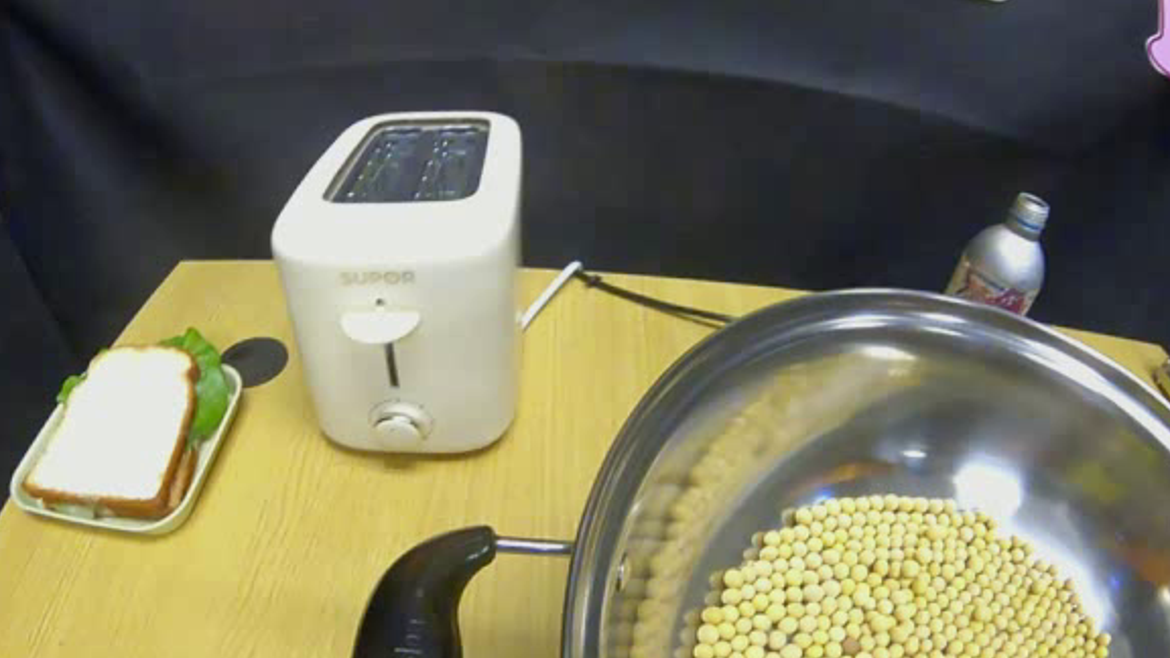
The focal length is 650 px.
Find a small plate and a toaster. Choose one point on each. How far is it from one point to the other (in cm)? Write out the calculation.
Small plate: pixel (47, 510), depth ~ 31.4 cm
Toaster: pixel (399, 222), depth ~ 29.4 cm
Gap across the image ~ 28.5 cm
Depth gap = 31.4 - 29.4 = 2.0 cm
Distance = sqrt(gap across the image**2 + depth gap**2) = sqrt(28.5**2 + 2.0**2) = 28.6 cm
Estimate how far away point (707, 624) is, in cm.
20.2
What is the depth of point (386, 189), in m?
0.325
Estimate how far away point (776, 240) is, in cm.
61.7
